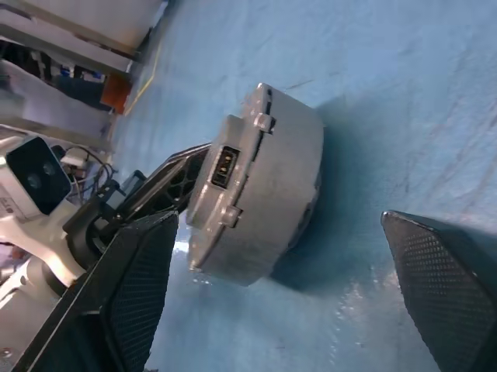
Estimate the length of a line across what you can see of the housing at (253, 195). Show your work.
Real size ≈ 7.8 cm
Endpoints: (216, 277), (297, 100)
Apparent size = sqrt((297 - 216)^2 + (277 - 100)^2) = 195 px
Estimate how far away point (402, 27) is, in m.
0.127
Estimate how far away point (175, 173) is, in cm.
16.3
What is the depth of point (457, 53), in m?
0.104
